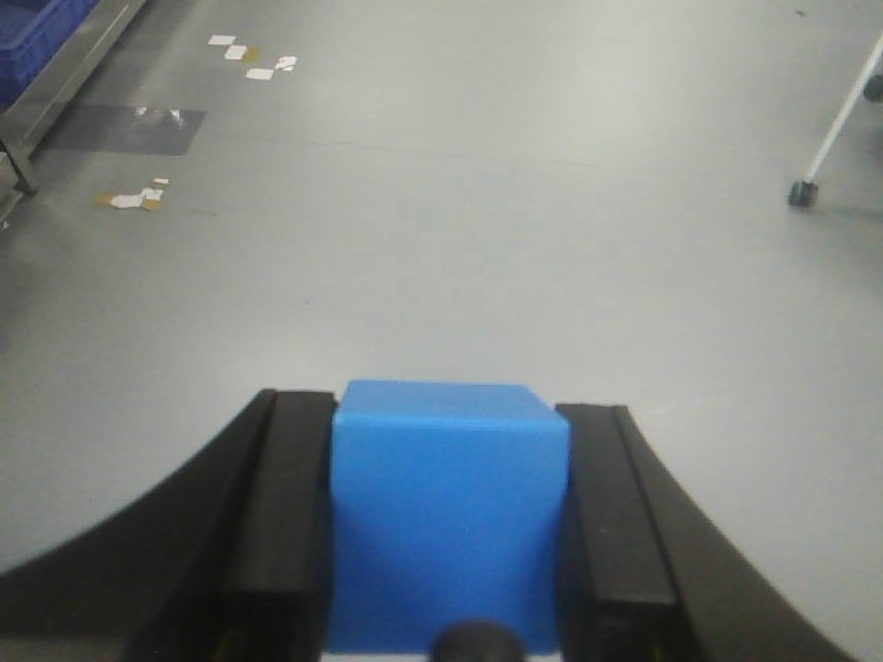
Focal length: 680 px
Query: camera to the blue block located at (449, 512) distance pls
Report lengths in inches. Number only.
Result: 3.7
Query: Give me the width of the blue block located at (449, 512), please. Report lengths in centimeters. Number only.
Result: 3.1
